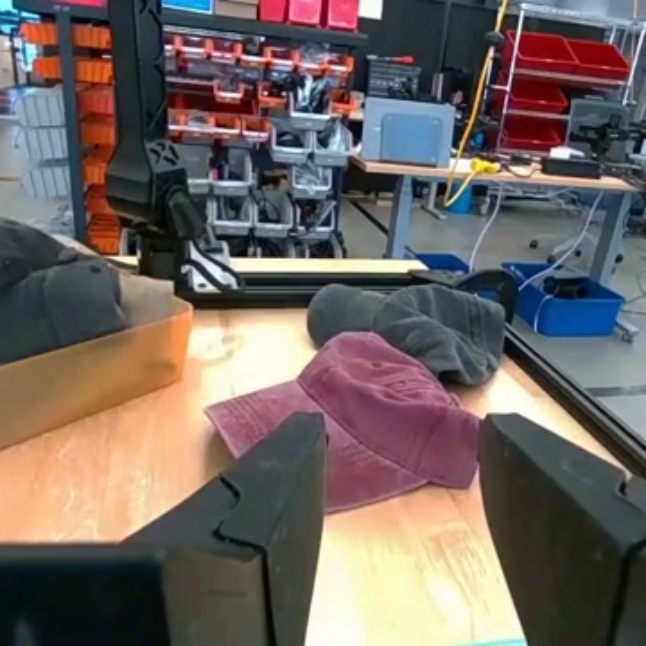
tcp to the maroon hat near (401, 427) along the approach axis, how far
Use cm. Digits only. 25.7
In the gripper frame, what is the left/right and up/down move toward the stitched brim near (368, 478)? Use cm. 0.4 right, 17.9 down
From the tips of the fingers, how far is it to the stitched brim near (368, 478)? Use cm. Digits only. 29.7
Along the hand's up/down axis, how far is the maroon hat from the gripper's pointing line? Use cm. 15.2 down
